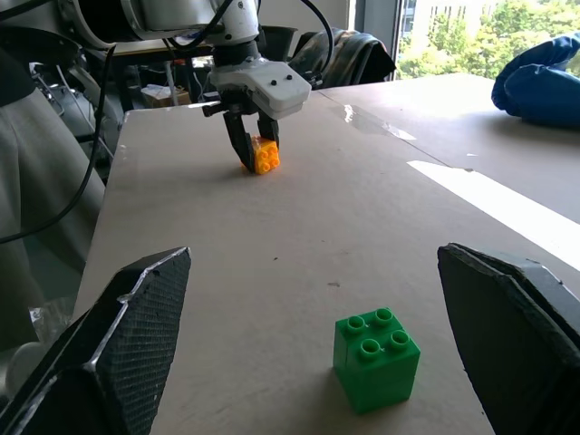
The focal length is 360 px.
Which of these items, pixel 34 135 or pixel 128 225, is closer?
pixel 128 225

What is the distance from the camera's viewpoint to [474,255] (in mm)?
88

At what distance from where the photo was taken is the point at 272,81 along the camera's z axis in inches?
13.85

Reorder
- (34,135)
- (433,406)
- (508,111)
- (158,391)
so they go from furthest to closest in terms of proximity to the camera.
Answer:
(34,135), (508,111), (433,406), (158,391)

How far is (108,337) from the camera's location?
61 millimetres

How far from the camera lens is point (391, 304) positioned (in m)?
0.24

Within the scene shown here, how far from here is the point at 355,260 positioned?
0.28m

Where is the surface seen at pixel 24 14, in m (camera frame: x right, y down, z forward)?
(-0.216, -0.172, 0.295)

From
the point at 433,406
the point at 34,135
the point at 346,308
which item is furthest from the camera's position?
the point at 34,135

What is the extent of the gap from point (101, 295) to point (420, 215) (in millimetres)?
310

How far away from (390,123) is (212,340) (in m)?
0.46

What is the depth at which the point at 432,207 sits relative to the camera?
0.34 metres

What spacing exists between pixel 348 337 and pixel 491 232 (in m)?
0.20

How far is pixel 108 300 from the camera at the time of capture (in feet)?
0.23

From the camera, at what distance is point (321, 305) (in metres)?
0.24

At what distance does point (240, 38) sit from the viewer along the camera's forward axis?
0.36 meters

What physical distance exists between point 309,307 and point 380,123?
0.41 meters

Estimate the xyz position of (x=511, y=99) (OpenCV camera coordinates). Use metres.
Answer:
(0.345, -0.185, 0.538)

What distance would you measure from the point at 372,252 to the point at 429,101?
0.50 metres

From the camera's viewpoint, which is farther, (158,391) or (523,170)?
(523,170)

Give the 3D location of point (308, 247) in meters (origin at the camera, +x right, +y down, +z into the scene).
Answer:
(0.020, 0.023, 0.299)

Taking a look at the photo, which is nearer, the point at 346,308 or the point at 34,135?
the point at 346,308

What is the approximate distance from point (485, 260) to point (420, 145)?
434 millimetres
